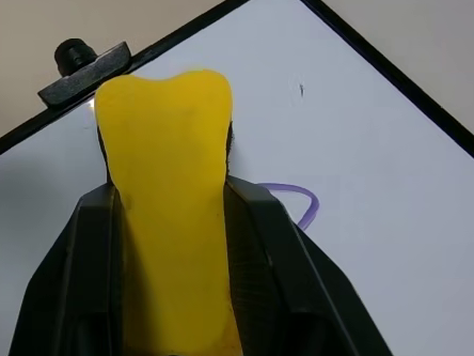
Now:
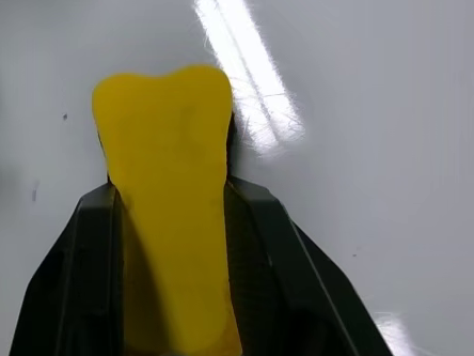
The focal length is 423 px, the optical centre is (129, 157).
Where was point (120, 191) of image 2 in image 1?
on the gripper
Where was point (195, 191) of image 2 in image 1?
moved
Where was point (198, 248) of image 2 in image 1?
moved
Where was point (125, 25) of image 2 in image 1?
hidden
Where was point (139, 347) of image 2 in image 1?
on the gripper
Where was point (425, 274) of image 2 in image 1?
out of view
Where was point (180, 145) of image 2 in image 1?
moved
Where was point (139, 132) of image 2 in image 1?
moved
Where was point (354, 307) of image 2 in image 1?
on the gripper
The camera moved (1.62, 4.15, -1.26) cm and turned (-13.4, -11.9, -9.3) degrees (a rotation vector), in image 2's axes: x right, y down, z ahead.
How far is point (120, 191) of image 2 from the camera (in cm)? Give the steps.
Same point in image 1: it moves with the camera, so can't triangulate
Estimated depth: about 9.6 cm
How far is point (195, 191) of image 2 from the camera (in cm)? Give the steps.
Same point in image 1: it moved, so can't triangulate
Estimated depth: about 9.4 cm
